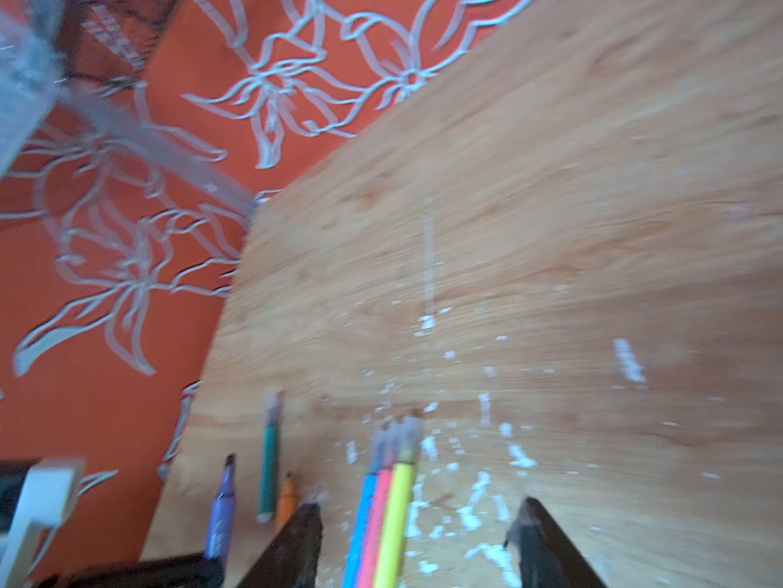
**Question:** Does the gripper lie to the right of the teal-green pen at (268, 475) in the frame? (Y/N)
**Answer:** Y

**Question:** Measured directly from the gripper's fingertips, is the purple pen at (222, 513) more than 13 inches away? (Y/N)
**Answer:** N

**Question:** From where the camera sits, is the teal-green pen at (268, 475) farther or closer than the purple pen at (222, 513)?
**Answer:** farther

